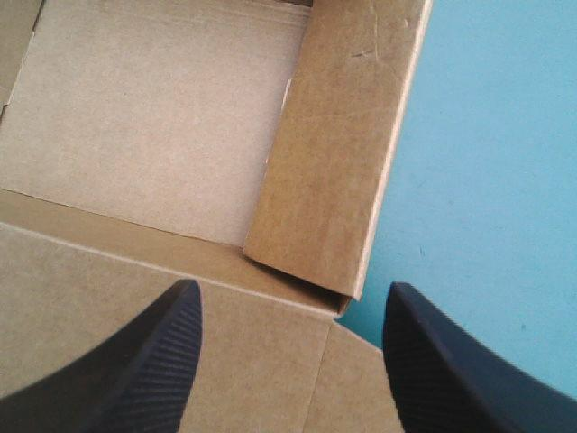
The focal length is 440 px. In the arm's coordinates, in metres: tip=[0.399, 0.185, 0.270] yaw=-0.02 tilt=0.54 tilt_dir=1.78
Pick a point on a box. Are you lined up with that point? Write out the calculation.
Box: pixel (145, 115)
Spot straight below the gripper: (312, 295)
Error right in the image ≈ -0.126 m
Error up in the image ≈ 0.117 m
Image right, in the arm's axes = (cos(yaw), sin(yaw)) = (cos(-0.02), sin(-0.02)) = (1.000, -0.020)
Image up, in the arm's axes = (-sin(yaw), cos(yaw)) = (0.020, 1.000)
Move = error right × image right + error up × image up = -0.126 × (1.000, -0.020) + 0.117 × (0.020, 1.000) = (-0.124, 0.120) m
Goal = tip + move = (0.399, 0.185) + (-0.124, 0.120) = (0.275, 0.305) m
Length of the move = √((-0.124)² + 0.120²) = 0.173 m
Lined up (within 0.02 m)? 0.173 ≥ 0.02, so no
